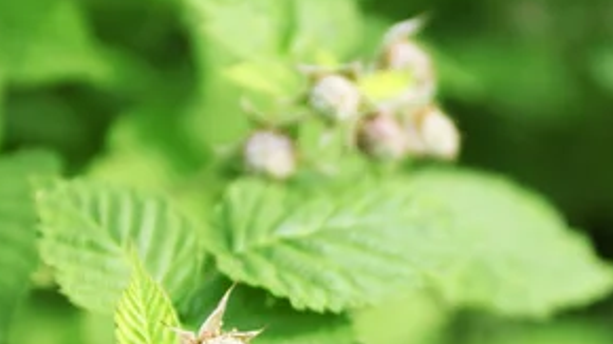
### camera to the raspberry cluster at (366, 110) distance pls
roughly 17.1 inches

